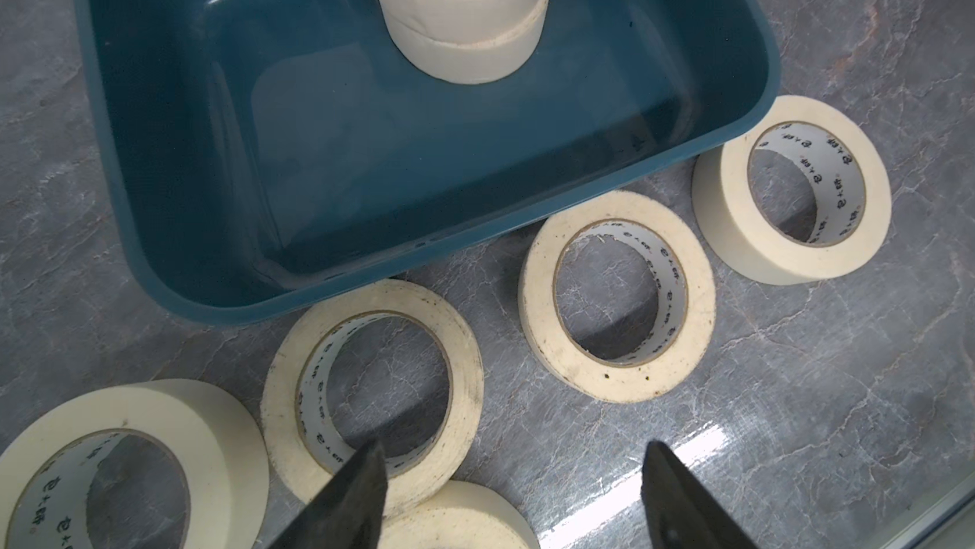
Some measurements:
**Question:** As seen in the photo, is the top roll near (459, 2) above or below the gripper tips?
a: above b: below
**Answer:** a

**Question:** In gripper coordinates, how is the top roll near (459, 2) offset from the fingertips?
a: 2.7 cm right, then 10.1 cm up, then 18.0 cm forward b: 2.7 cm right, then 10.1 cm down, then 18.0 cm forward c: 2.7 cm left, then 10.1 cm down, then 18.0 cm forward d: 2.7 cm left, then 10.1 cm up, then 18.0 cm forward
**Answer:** d

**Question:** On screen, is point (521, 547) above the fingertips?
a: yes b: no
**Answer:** b

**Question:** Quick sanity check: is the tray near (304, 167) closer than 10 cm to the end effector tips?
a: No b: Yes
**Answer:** a

